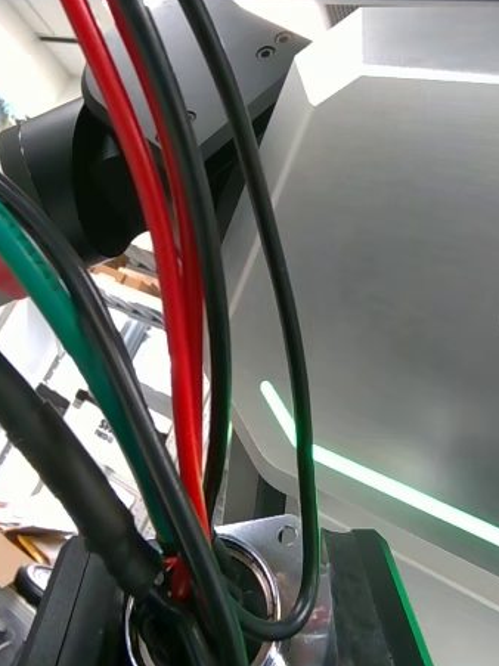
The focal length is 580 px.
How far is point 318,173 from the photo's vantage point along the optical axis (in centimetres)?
17.1

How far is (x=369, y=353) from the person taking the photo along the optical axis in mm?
161

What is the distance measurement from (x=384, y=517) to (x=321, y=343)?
0.161 feet

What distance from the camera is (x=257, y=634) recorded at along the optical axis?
8.6 cm

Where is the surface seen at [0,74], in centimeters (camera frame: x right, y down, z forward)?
(-138.5, -143.9, 308.0)

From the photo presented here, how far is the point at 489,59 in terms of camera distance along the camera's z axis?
0.160m

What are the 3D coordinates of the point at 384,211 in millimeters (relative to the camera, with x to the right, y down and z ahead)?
(38, -34, 160)

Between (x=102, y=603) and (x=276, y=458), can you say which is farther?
(x=276, y=458)

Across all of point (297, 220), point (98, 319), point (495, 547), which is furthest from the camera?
point (297, 220)

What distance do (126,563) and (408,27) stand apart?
182 mm

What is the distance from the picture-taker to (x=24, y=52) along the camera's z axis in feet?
10.619

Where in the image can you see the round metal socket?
(163, 643)

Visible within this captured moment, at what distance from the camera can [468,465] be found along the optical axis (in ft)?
0.478

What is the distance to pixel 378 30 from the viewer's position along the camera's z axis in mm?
187

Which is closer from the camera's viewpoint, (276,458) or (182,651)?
(182,651)

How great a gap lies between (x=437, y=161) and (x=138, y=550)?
124 millimetres

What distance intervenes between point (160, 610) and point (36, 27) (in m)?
3.959

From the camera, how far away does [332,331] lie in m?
0.166
